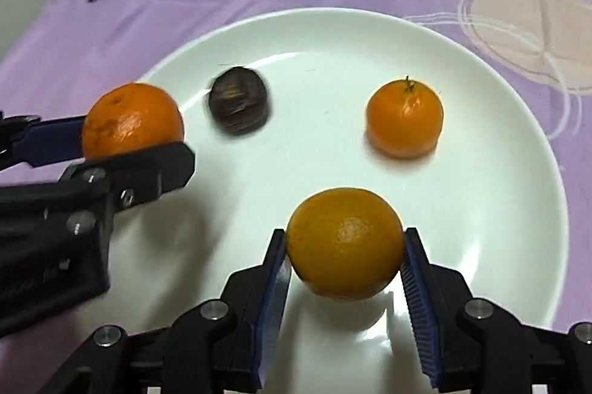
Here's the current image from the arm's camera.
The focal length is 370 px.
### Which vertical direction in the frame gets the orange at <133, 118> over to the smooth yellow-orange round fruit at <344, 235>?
down

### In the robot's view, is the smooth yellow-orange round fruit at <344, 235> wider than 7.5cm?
No.

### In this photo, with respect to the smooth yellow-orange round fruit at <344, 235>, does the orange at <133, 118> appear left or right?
left

